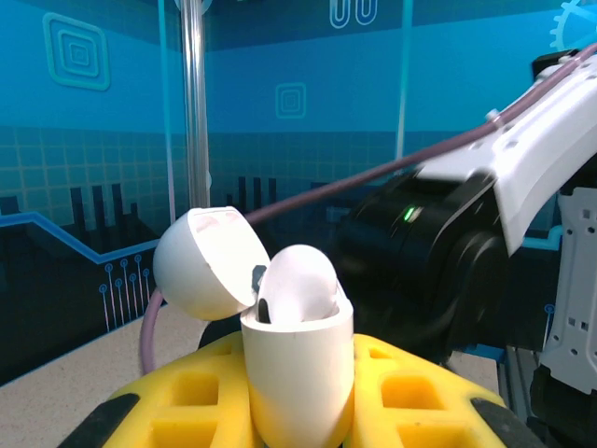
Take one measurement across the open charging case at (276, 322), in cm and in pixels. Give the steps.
Real size ≈ 5.1 cm
Edge pixels: (198, 209), (349, 427)
Apparent size = √((349 − 198)² + (427 − 209)²) = 265 px
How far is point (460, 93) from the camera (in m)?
0.656
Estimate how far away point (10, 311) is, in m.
0.591
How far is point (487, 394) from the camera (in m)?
0.062
